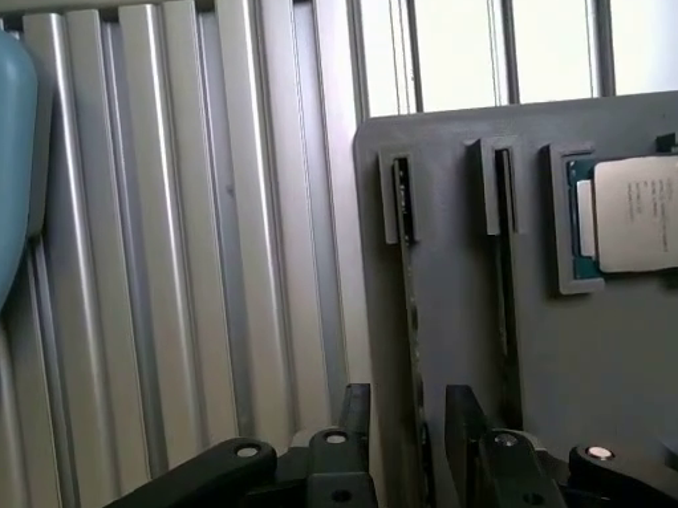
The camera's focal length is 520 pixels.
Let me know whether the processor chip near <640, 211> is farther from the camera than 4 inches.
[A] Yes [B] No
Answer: A
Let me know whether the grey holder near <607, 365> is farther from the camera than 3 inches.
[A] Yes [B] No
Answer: A
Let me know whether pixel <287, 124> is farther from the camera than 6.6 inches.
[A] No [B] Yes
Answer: B
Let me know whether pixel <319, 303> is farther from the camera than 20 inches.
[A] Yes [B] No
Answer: B
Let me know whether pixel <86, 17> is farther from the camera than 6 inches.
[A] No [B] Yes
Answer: B
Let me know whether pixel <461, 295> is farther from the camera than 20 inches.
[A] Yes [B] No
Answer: B
